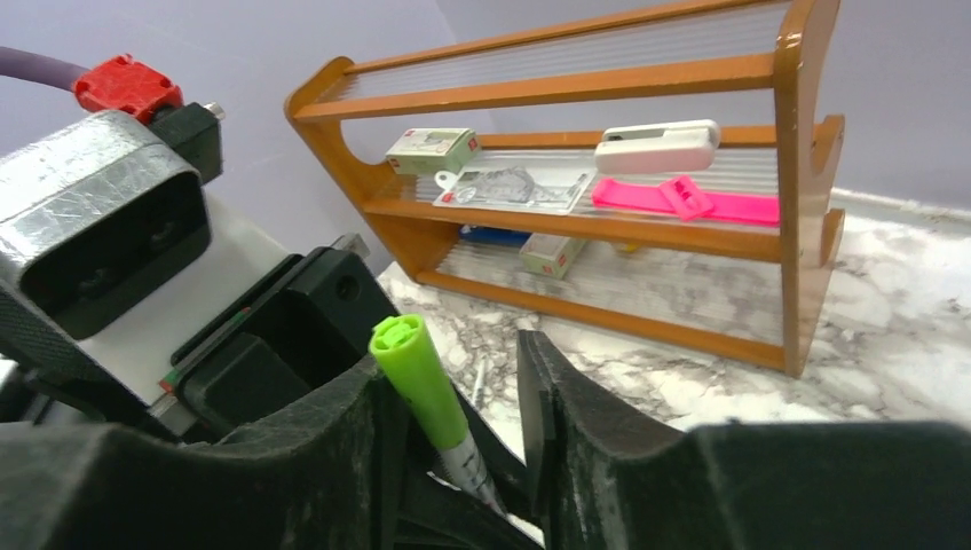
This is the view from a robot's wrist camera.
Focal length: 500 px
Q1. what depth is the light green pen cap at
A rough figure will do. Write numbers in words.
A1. One hundred four millimetres.

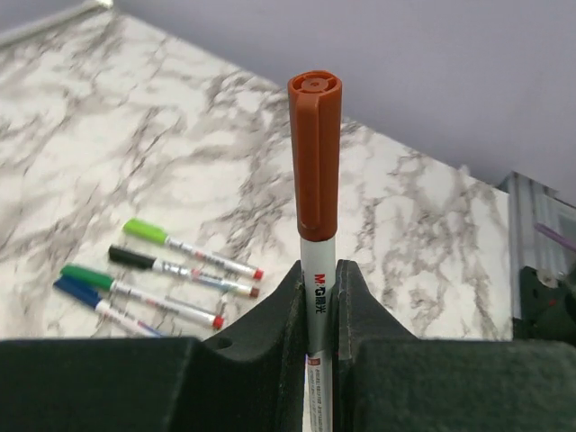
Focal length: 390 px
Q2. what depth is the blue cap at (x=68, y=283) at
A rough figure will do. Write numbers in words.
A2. Three hundred twenty-three millimetres.

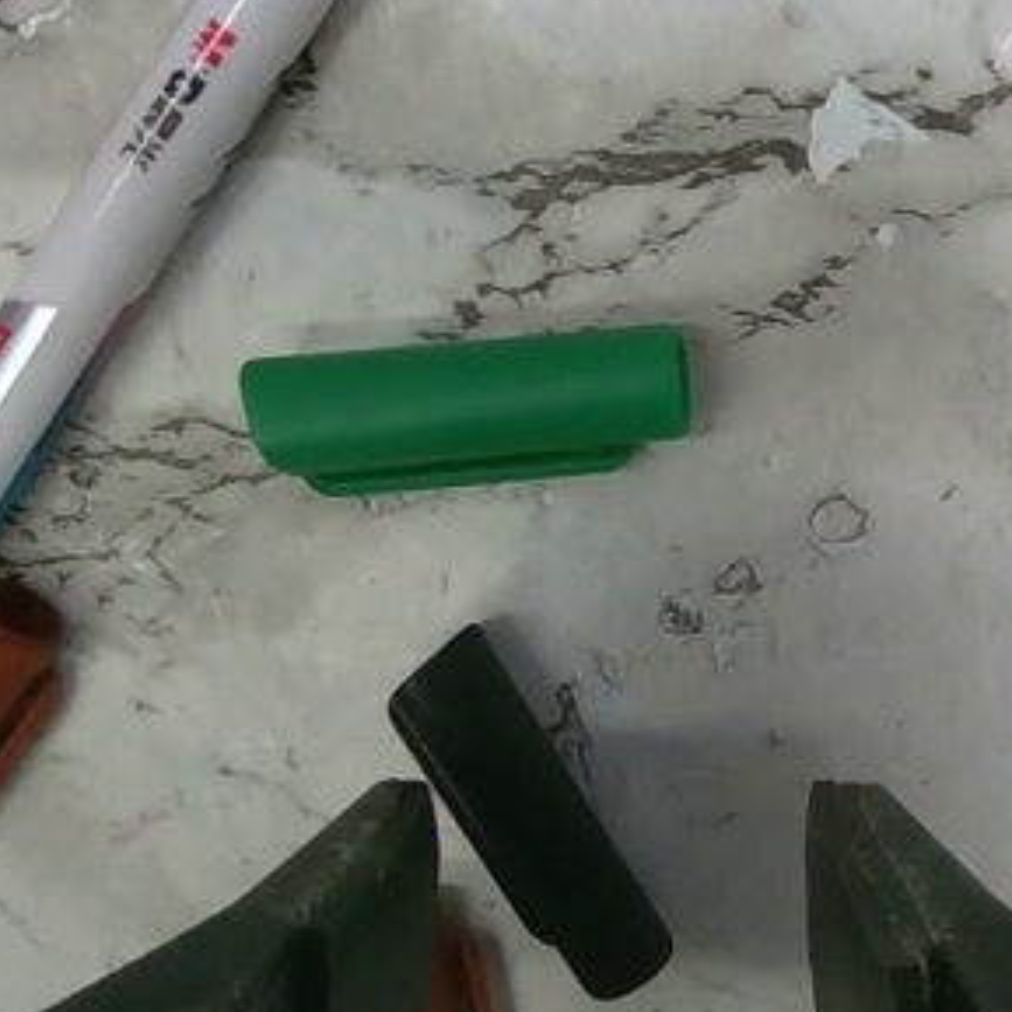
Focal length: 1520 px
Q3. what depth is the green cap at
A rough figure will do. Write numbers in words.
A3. One hundred forty-three millimetres.

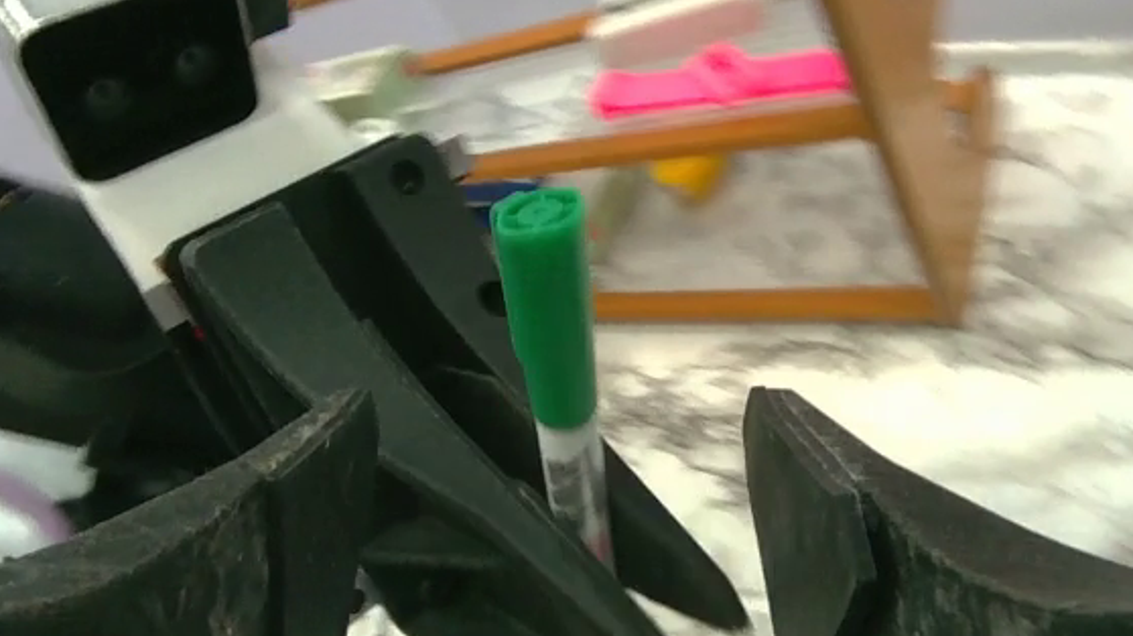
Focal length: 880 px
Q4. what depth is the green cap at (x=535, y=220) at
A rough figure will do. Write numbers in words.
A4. One hundred thirteen millimetres.

